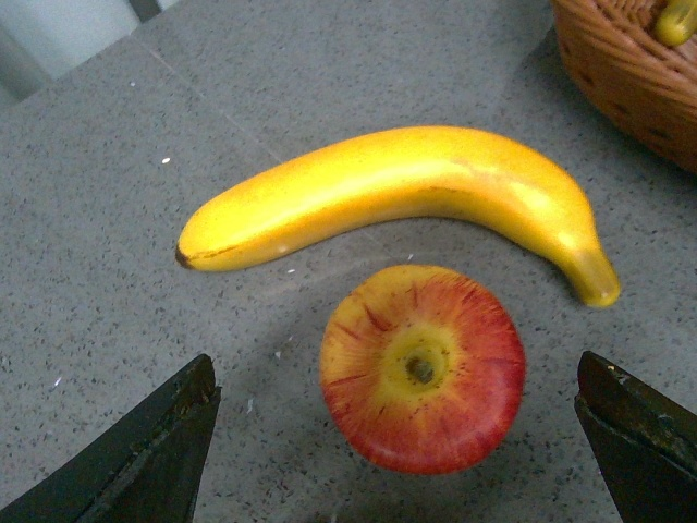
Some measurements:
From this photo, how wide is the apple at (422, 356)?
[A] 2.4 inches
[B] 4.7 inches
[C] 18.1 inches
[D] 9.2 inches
[A]
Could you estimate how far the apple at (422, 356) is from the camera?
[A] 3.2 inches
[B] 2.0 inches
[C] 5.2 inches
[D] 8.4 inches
[C]
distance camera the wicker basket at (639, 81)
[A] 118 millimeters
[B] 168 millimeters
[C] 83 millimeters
[B]
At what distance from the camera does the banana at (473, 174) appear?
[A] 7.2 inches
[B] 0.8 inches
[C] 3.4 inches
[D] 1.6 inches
[A]
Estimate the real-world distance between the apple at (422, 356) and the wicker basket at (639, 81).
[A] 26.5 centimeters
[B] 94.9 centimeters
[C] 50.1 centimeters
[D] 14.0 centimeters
[D]
